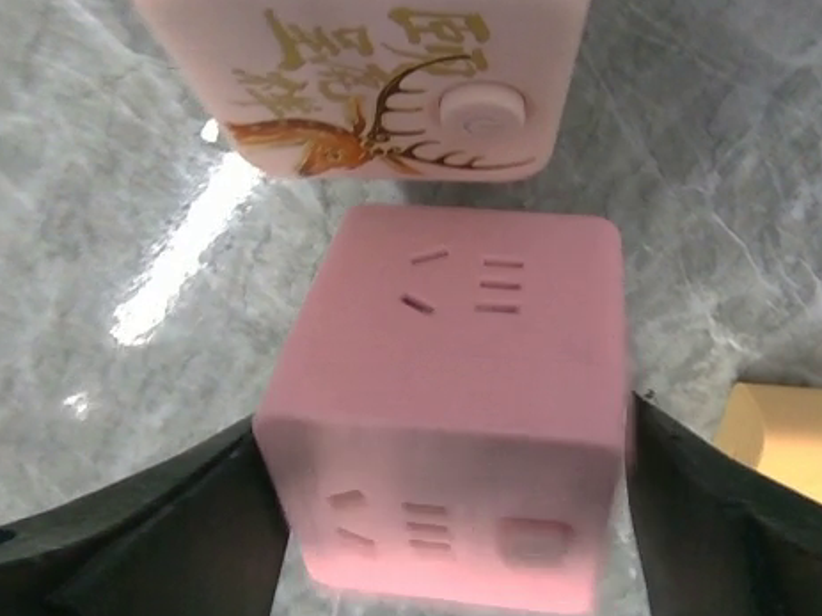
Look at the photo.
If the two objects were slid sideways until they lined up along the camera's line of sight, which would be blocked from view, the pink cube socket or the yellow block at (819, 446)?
the yellow block
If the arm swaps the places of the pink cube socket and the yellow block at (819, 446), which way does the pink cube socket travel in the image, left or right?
right
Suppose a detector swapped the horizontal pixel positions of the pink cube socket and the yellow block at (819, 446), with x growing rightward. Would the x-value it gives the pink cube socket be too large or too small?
too large
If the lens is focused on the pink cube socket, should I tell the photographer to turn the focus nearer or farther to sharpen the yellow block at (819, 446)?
farther
